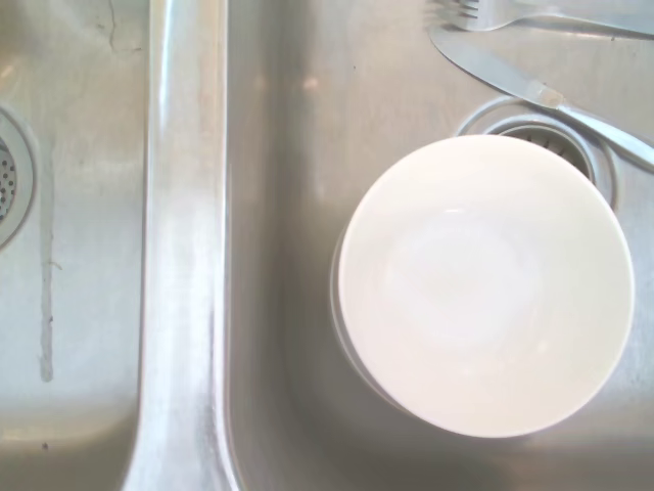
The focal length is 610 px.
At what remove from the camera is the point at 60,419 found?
0.399m

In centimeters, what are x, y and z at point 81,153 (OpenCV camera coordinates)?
(-17.1, -6.4, 41.5)

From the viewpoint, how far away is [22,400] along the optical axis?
402 mm

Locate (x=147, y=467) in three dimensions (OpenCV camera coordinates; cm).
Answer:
(-6.3, 7.3, 20.6)

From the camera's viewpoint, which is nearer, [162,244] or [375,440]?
[162,244]

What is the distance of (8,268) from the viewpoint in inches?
16.07

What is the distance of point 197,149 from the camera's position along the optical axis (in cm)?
21.9

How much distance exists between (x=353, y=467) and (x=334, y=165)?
0.655 ft

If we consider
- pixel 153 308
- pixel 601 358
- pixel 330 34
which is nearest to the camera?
pixel 153 308

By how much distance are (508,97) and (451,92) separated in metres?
0.040

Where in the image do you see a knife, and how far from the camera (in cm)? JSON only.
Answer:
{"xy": [531, 86], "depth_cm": 43.2}

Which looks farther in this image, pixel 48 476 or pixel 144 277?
pixel 48 476

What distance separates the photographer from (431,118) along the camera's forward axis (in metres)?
0.428

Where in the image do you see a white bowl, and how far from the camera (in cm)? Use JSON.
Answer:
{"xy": [480, 287], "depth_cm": 32.9}

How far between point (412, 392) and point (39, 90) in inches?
12.49

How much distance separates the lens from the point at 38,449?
389mm

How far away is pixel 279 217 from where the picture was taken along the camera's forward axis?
0.409m

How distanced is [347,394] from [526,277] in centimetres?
15.1

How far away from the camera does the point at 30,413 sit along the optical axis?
0.400m
